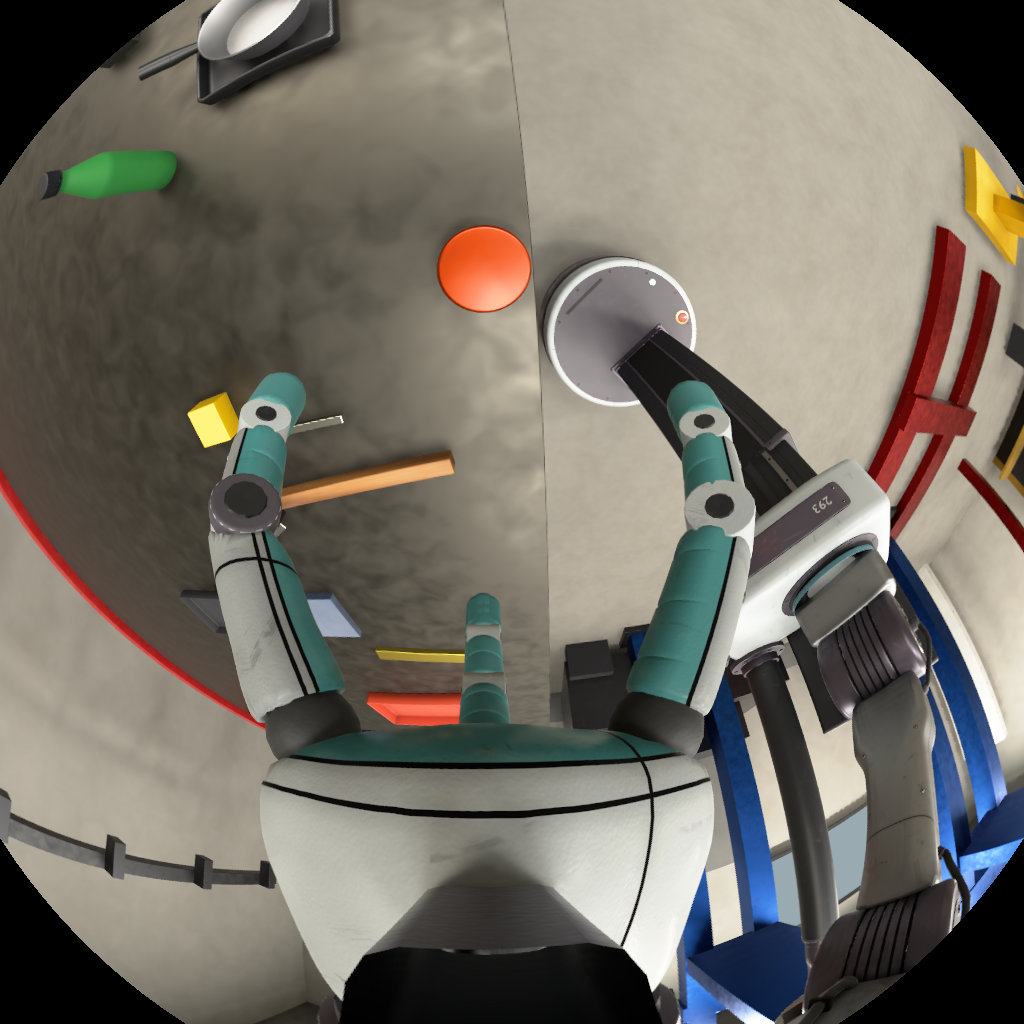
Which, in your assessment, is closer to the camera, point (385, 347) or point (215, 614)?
point (385, 347)

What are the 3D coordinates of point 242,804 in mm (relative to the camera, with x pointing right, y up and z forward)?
(-2466, -2677, 1915)

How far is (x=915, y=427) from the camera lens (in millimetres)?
1261

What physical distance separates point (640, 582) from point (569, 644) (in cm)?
91.6

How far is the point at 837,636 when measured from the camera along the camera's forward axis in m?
0.252

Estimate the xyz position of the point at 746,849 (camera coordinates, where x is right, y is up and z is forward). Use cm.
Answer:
(156.7, -225.5, 132.0)

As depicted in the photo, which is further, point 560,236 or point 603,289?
point 560,236

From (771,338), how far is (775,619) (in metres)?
1.501

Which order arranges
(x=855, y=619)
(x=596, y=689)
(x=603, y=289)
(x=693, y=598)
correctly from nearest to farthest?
(x=693, y=598), (x=855, y=619), (x=603, y=289), (x=596, y=689)

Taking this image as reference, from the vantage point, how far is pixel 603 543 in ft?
6.701

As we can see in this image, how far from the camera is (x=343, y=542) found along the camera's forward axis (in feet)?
1.906

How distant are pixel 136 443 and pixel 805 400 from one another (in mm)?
2453

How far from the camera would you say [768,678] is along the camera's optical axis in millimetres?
376

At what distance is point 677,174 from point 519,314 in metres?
1.204

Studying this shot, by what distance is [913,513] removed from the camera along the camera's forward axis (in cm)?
211.6

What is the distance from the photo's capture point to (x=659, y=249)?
1006 millimetres

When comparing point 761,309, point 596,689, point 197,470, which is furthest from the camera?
point 596,689

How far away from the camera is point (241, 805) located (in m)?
1.897

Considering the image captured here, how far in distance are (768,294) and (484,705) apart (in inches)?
68.75

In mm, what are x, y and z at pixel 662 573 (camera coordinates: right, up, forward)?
(1007, -412, 2286)

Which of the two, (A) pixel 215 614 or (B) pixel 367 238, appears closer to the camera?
(B) pixel 367 238

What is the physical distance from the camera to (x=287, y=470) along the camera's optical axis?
1.551 ft

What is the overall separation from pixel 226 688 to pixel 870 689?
2.150 m
